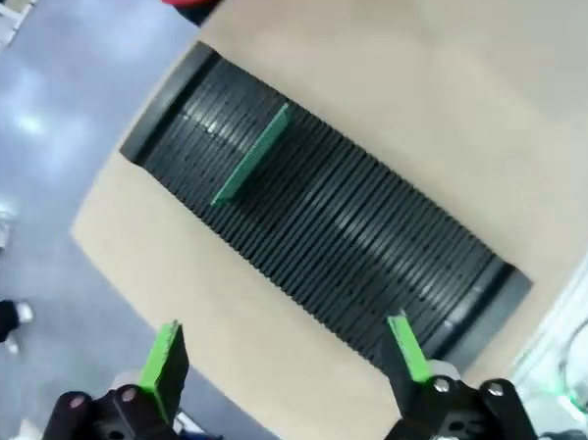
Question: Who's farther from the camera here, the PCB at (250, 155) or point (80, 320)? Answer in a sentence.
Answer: It would be point (80, 320).

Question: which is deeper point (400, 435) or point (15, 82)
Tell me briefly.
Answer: Point (15, 82).

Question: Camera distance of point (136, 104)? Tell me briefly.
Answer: Looks like 1.58 m.

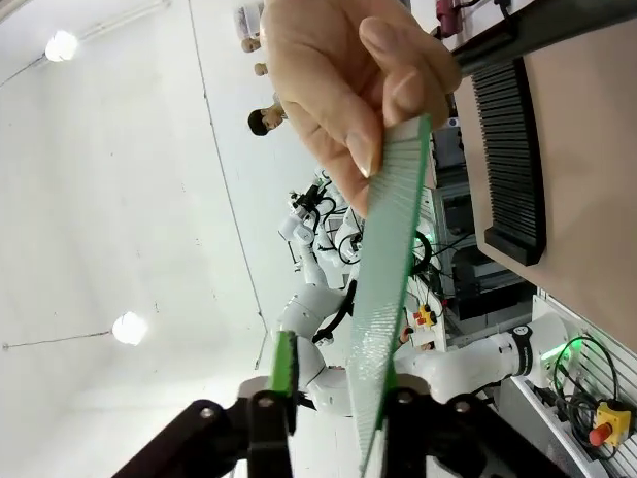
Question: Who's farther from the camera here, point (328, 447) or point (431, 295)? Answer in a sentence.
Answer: It would be point (328, 447).

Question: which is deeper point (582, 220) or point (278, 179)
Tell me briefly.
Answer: Point (278, 179).

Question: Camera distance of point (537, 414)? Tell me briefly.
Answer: Looks like 0.83 m.

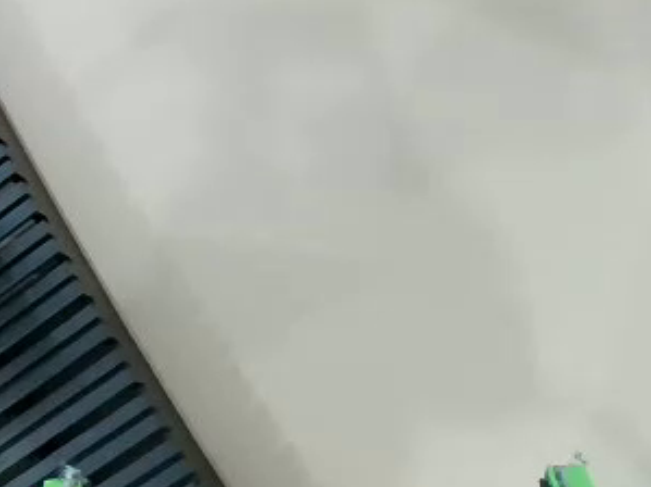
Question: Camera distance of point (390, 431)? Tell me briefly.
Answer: Looks like 0.24 m.

